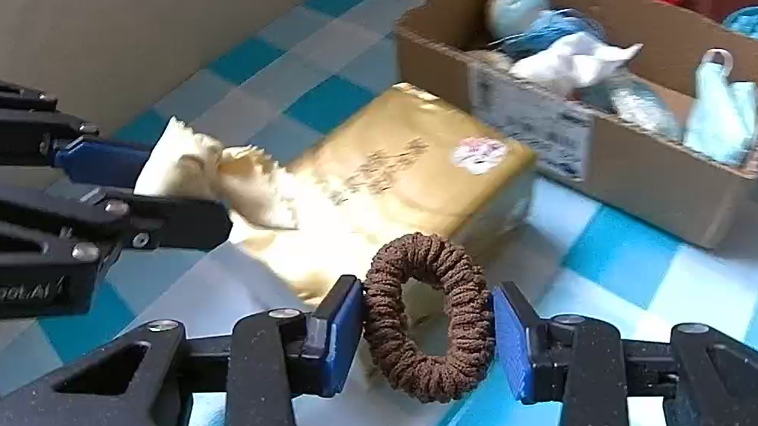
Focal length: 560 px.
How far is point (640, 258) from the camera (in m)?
0.295
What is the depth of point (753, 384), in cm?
7.4
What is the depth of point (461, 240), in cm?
24.6
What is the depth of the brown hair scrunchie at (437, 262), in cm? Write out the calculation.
True span ≈ 4.3 cm
Opposite edges: (428, 235), (428, 402)
Span in the image = 402 - 235 = 167 px
Depth = focal length * true span / span in the image = 560 * 4.3 / 167 = 14.4 cm
